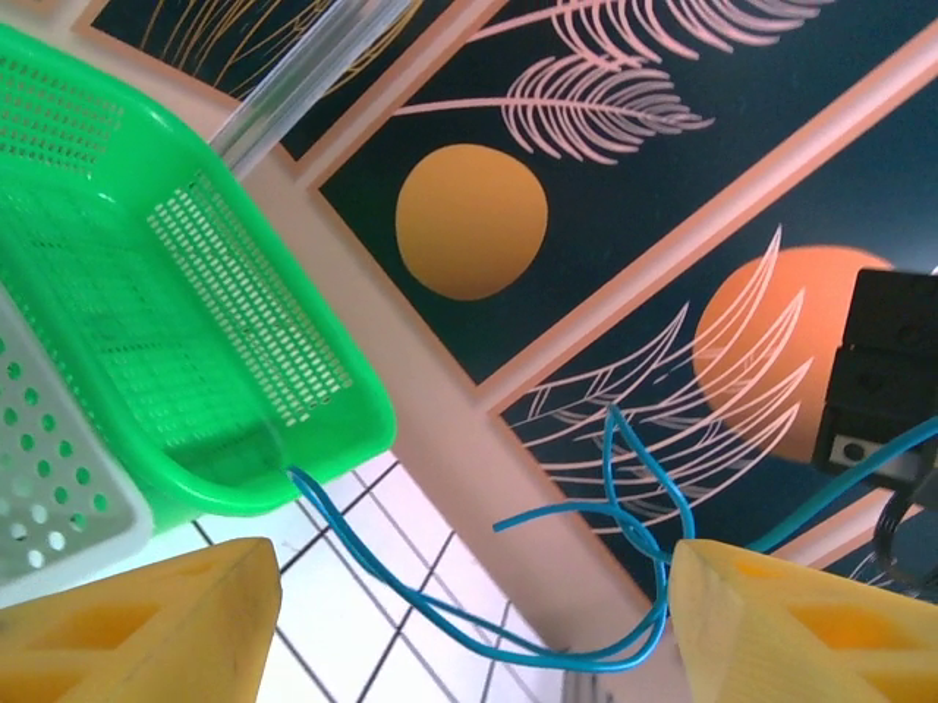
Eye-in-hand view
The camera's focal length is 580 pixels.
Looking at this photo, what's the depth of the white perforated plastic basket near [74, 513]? Around 25.6cm
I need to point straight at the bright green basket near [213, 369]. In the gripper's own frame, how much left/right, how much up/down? Left 21.6cm, down 15.5cm
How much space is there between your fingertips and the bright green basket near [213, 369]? Around 44.7cm
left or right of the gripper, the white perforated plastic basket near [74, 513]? Left
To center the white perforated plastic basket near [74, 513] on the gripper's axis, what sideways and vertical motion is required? Left 17.7cm, down 10.5cm
